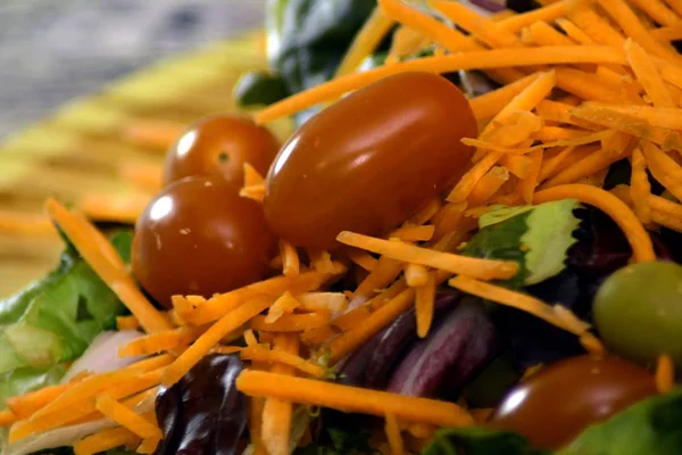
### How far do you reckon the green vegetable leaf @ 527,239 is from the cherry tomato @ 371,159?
approximately 2.3 cm

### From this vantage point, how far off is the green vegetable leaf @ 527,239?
approximately 15.0 cm

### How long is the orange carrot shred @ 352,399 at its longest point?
approximately 2.8 cm

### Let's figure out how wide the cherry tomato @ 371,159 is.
approximately 1.8 cm

